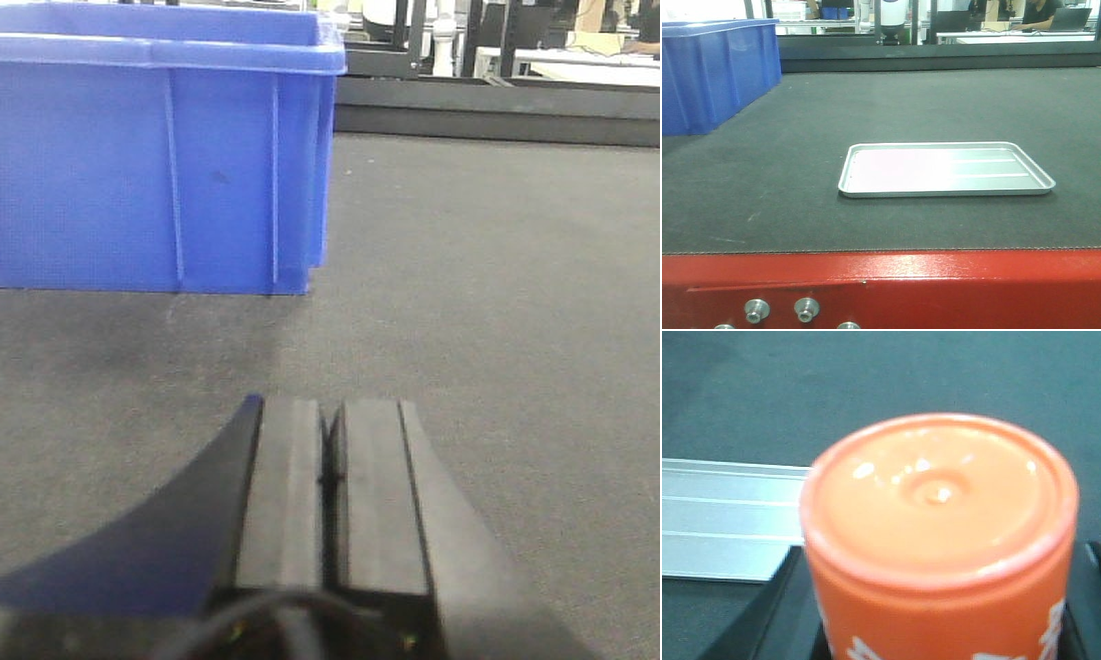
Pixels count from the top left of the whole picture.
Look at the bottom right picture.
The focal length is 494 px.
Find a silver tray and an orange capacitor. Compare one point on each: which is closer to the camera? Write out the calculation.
Silver tray: at (707, 519), depth: about 44.1 cm
Orange capacitor: at (940, 550), depth: about 7.2 cm
Depths: 7.2 < 44.1
Answer: orange capacitor
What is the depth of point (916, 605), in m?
0.07
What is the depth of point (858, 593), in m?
0.07
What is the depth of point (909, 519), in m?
0.08
